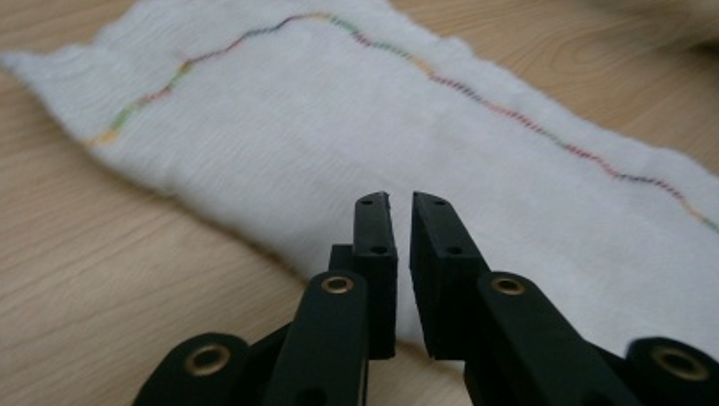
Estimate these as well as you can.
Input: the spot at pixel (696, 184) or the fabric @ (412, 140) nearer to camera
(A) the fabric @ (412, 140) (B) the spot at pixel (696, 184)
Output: A
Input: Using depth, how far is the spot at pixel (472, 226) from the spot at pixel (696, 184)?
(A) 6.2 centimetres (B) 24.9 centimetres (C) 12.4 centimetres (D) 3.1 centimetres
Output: C
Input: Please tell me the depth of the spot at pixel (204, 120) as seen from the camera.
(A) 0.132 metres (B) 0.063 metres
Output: A
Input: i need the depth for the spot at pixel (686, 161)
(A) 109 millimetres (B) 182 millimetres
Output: B
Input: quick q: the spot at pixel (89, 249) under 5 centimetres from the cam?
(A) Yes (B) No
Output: B
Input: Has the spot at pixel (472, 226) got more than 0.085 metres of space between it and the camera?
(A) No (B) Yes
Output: B
